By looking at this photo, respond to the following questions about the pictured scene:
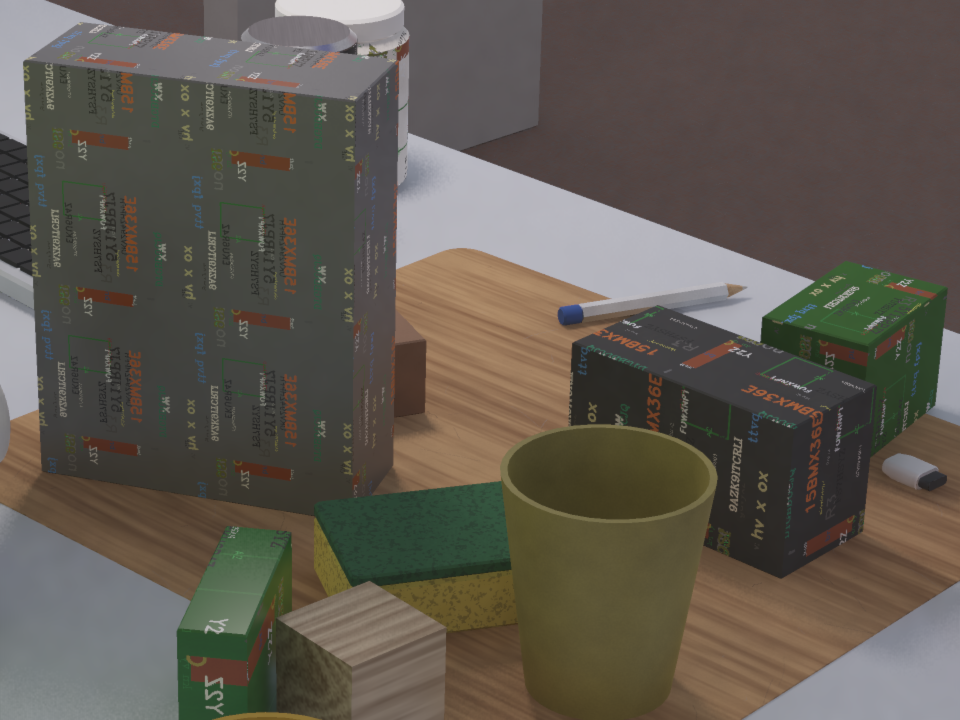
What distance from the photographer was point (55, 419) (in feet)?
4.204

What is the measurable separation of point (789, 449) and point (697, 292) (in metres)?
0.314

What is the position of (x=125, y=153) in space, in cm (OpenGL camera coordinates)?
(-15.9, 9.3, -121.4)

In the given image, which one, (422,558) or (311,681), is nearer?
(311,681)

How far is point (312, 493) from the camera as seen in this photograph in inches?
49.48

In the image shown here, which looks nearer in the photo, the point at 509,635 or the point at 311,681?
the point at 311,681

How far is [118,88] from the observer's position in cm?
120.2

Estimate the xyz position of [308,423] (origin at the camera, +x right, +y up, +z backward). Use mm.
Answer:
(-79, -29, -1242)

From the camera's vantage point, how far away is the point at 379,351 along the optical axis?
4.136 feet

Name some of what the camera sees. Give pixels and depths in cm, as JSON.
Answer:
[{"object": "box", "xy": [213, 264], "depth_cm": 122.4}, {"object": "cup", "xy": [604, 571], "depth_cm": 106.6}]

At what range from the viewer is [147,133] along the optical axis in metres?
1.207

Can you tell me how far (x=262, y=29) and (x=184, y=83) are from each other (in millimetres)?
353

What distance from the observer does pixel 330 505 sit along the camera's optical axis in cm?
120.0

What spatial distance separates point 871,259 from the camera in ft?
11.246

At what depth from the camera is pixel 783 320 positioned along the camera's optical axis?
131.7 cm

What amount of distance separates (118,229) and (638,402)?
0.822 feet

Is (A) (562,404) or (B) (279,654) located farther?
(A) (562,404)

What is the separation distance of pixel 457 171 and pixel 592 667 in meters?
0.642
